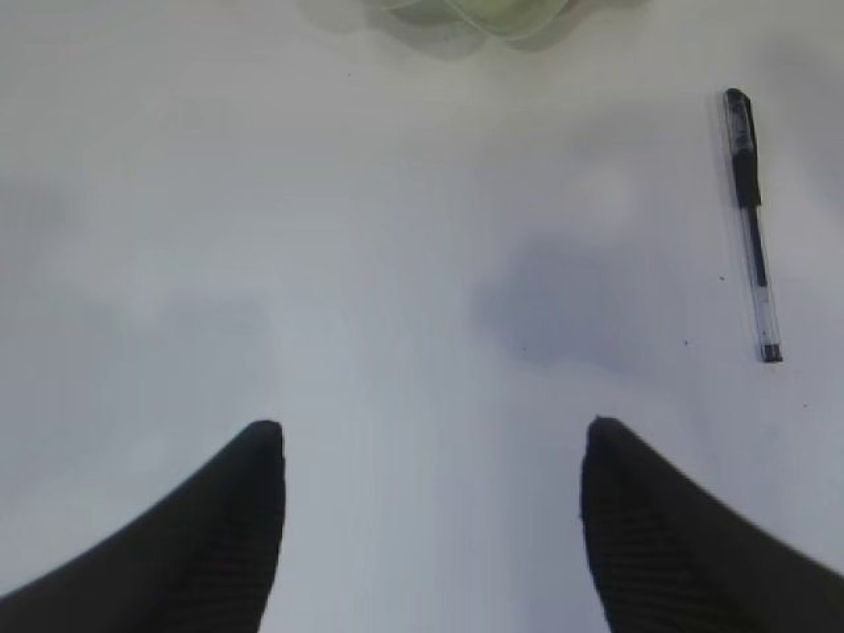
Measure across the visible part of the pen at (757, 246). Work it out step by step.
Physical size ≈ 15.1 cm
Endpoints: (735, 88), (773, 361)
Apparent size = √((773 − 735)² + (361 − 88)²) = 276 px
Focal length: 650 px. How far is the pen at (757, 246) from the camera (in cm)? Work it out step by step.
Distance from the camera = focal length × physical size ÷ apparent size = 650 × 15.1 ÷ 276 = 35.6 cm
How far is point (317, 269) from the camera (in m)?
0.34
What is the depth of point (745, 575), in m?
0.07
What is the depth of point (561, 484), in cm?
31.7
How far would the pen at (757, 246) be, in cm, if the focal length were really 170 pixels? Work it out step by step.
Distance from the camera = focal length × physical size ÷ apparent size = 170 × 15.1 ÷ 276 = 9.3 cm
